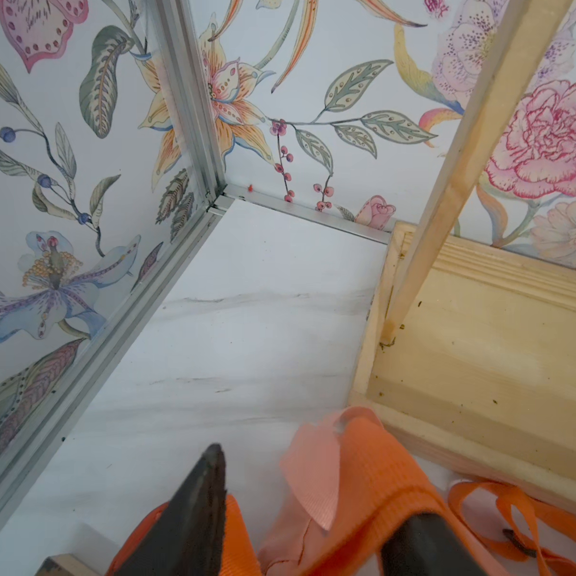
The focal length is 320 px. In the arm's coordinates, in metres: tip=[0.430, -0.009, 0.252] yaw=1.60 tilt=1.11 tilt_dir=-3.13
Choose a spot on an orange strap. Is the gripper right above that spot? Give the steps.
Orange strap: pixel (374, 477)
Where the gripper would land: (294, 514)
Offset right in the picture: about 0.016 m
Offset up in the picture: about -0.006 m, after correcting for the viewing angle (in raw pixels, the point is above the landing spot)
Picture right, in the arm's axes = (cos(yaw), sin(yaw)) = (cos(1.60), sin(1.60)) = (-0.029, 1.000)
Picture up, in the arm's axes = (-sin(yaw), cos(yaw)) = (-1.000, -0.029)
Move = offset right * picture right + offset up * picture up = 0.016 * (-0.029, 1.000) + (-0.006) * (-1.000, -0.029) = (0.006, 0.016) m
Goal = tip + move = (0.430, -0.009) + (0.006, 0.016) = (0.436, 0.007) m
Distance to move = sqrt(0.006^2 + 0.016^2) = 0.017 m
Lined up (within 0.02 m)? 0.017 < 0.02, so yes
